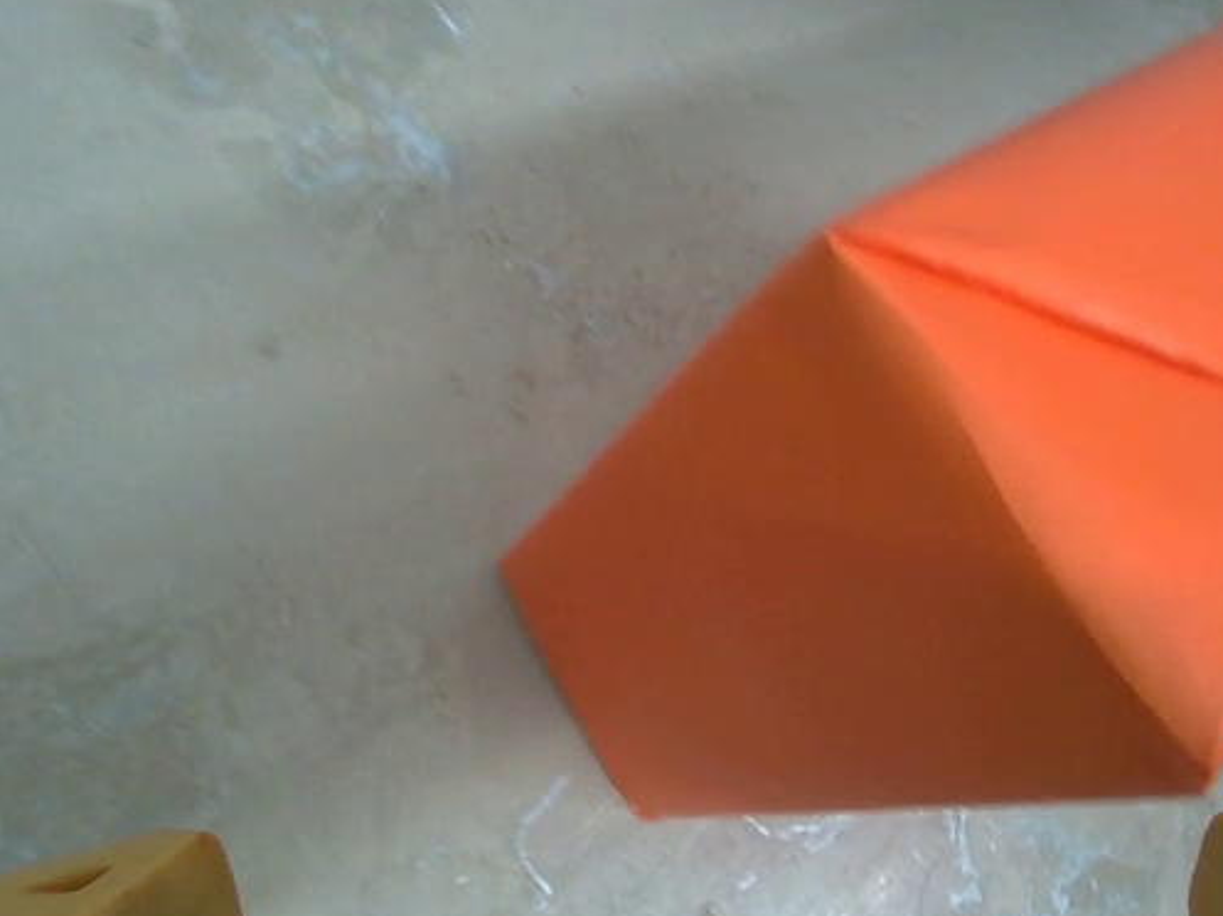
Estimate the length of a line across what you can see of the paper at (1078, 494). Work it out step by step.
Actual span ≈ 6.8 cm
Endpoints: (921, 178), (1217, 771)
Span in the image = √((1217 − 921)² + (771 − 178)²) = 663 px
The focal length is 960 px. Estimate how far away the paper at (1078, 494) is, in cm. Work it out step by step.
Depth = focal length × actual span ÷ span in the image = 960 × 6.8 ÷ 663 = 9.8 cm
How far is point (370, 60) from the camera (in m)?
0.249
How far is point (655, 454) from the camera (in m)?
0.144
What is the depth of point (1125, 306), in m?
0.105
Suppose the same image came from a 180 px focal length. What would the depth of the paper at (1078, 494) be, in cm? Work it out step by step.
Depth = focal length × actual span ÷ span in the image = 180 × 6.8 ÷ 663 = 1.8 cm
